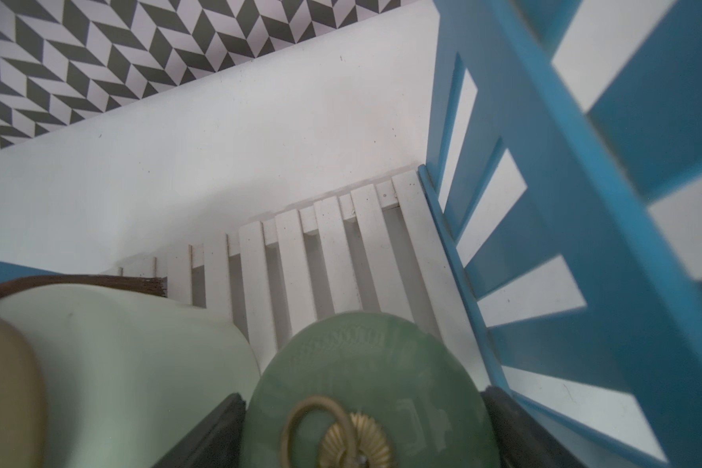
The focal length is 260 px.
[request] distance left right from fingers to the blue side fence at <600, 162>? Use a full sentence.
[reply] The off-center distance of the blue side fence at <600, 162> from the gripper centerline is 52 mm right.
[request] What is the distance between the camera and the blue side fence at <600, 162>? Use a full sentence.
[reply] The camera is separated from the blue side fence at <600, 162> by 58 mm.
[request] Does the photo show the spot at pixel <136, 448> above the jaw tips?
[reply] No.
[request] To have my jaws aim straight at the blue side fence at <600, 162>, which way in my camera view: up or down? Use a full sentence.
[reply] For the jaws to point directly at the blue side fence at <600, 162>, the camera frame direction is up.
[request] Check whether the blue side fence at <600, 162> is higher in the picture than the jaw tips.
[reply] Yes.
